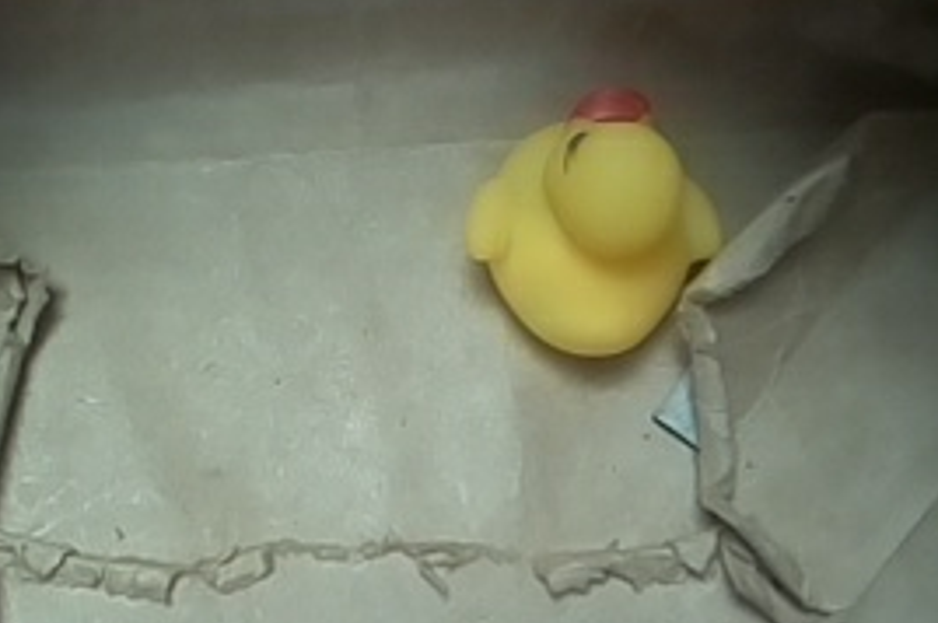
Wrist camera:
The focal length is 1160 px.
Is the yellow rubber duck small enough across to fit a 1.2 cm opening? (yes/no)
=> No.
